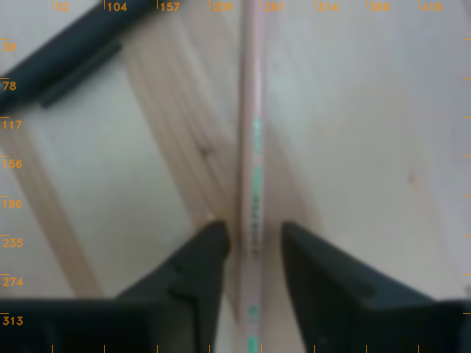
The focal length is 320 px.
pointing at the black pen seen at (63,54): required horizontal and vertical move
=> 2.1 in to the left and 2.3 in up to line up with the black pen seen at (63,54).
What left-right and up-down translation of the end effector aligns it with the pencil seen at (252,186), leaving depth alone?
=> Shift it 0.1 in to the left and 0.7 in up.
